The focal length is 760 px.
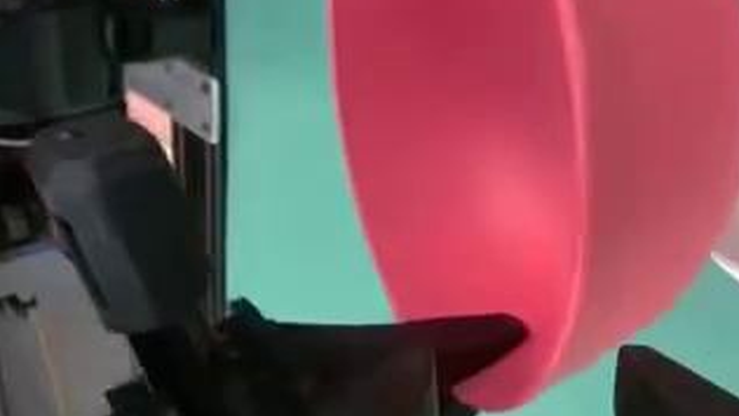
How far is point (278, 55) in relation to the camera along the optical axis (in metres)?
0.526

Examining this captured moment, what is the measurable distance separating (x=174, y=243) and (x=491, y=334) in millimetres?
83

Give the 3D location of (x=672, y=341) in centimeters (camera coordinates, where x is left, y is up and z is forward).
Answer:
(-14.5, -6.4, 34.6)

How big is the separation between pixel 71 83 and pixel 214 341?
13.54 inches

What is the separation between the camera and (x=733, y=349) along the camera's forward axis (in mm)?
322

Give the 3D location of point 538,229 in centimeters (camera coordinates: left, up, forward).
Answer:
(-5.1, -0.6, 22.6)

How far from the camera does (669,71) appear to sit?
137 mm

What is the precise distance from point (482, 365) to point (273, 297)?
16.59 inches

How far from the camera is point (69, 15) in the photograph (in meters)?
0.479

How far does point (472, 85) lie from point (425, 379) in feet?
0.496

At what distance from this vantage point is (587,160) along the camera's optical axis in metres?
0.124

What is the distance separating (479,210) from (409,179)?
24 millimetres

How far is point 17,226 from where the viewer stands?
243.2 centimetres

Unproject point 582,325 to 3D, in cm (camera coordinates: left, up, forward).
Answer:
(-4.1, -2.3, 14.2)

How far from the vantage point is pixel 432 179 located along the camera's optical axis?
0.774ft

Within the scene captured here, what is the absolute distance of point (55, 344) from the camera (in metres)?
3.762

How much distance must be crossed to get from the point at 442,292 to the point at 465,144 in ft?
0.154

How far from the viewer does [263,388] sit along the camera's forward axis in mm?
191
